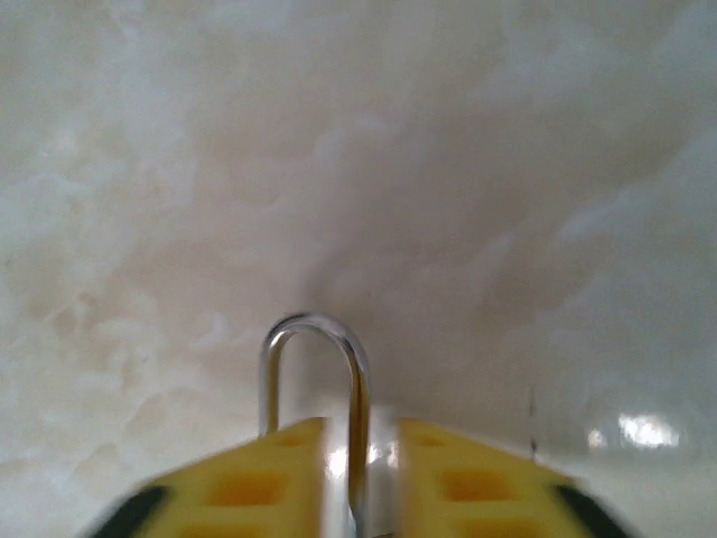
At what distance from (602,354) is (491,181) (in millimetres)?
42

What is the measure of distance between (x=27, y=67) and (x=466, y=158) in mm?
111

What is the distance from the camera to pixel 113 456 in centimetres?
12.7

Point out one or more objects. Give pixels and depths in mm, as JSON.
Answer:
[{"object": "padlock", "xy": [317, 325], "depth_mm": 103}]

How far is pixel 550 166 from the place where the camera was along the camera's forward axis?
85mm

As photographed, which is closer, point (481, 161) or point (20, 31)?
point (481, 161)

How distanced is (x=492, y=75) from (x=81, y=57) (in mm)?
96

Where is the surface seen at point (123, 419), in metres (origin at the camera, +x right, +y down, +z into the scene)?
(-0.066, 0.041, 0.123)

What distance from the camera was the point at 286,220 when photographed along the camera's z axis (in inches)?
3.94

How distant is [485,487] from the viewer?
0.237 feet

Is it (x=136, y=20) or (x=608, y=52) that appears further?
(x=136, y=20)

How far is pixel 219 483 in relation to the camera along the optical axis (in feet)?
0.220

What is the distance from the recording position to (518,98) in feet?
0.276

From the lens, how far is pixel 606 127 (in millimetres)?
81

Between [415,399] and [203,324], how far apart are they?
55 millimetres

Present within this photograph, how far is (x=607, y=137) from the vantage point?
8.1 cm

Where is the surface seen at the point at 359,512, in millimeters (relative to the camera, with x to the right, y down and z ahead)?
(0, 58, 106)

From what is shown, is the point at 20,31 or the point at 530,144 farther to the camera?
the point at 20,31
